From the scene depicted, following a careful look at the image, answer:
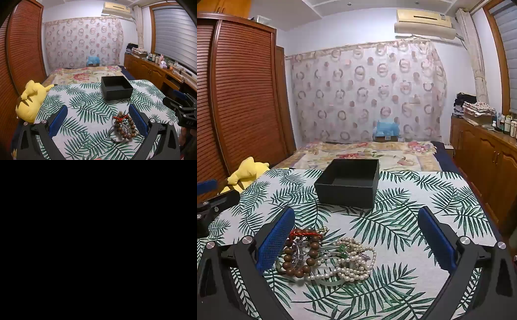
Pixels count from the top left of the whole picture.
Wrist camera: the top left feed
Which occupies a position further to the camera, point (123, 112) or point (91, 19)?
point (91, 19)

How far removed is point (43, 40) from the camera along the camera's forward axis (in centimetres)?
149.4

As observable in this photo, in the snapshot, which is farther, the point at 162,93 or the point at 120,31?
the point at 120,31

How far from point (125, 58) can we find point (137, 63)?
63.6cm

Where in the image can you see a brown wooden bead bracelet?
(128, 125)

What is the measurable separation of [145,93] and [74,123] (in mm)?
383

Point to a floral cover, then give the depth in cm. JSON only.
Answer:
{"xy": [86, 74], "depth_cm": 124.8}

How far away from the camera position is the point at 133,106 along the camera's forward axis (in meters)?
0.097

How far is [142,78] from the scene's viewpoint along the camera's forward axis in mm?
1512

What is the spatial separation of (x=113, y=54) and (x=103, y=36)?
615 mm

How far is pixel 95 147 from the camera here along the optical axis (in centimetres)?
15.8

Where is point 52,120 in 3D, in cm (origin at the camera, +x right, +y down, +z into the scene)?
(-5.2, 4.1, 6.7)

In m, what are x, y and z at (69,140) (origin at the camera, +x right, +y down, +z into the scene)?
(-0.087, 0.174, 0.169)

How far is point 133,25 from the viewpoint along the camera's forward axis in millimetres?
1674

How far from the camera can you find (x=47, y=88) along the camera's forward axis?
632 millimetres

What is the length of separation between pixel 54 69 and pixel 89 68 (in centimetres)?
129.3

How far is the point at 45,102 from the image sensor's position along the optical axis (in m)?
0.292

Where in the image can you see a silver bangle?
(117, 133)

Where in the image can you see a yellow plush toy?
[31,100]

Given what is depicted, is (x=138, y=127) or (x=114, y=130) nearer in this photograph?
(x=138, y=127)

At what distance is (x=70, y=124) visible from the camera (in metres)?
0.222
